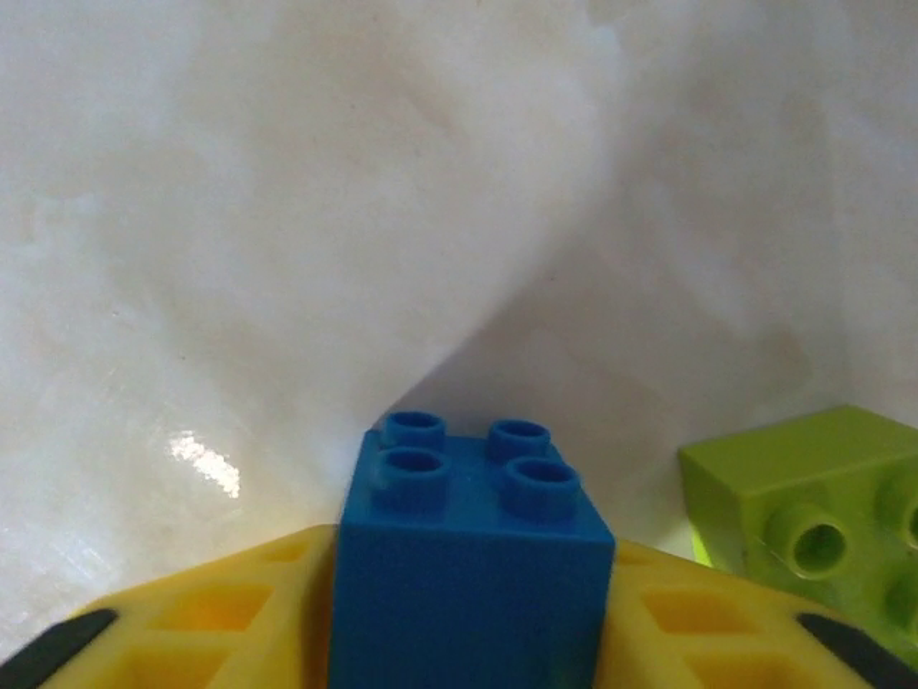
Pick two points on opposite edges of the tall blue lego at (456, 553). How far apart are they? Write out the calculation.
Real span ≈ 3.2 cm
Edges: (338, 548), (612, 561)
Span in the image = sqrt((612 - 338)^2 + (561 - 548)^2) = 274 px
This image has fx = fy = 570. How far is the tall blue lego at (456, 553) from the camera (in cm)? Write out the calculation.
Distance from the camera = focal length * real span / span in the image = 570 * 3.2 / 274 = 6.7 cm
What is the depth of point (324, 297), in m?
0.089
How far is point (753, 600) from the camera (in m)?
0.067
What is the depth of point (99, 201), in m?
0.085
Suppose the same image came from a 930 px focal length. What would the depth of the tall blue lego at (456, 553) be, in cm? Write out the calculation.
Distance from the camera = focal length * real span / span in the image = 930 * 3.2 / 274 = 10.9 cm
